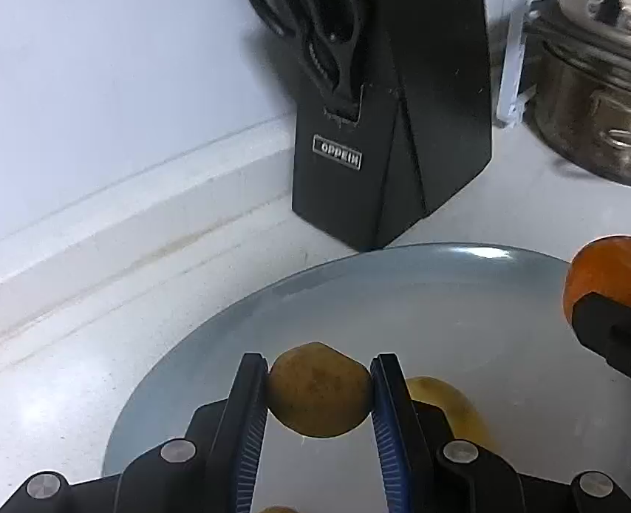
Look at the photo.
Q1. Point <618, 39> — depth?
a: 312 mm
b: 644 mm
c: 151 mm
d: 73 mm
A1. a

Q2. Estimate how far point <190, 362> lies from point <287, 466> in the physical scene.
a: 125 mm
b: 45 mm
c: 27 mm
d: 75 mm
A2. d

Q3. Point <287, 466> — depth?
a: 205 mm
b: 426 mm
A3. a

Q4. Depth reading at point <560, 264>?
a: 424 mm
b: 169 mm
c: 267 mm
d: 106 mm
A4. c

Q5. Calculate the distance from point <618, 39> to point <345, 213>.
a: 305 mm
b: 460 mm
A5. a

